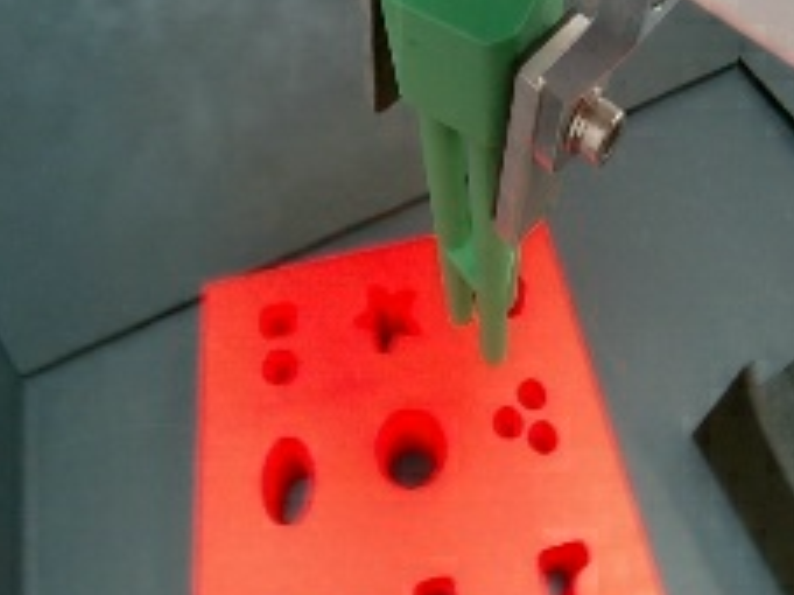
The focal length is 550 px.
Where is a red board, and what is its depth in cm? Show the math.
Position in the image: (473, 523)
Edge pixels: (201, 463), (620, 463)
Apparent size = 620 − 201 = 419 px
True size ≈ 23.3 cm
Distance = focal length × true size / apparent size = 550 × 23.3 / 419 = 30.6 cm
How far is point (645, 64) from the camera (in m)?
0.49
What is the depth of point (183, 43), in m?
0.38
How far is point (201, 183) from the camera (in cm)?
39.4
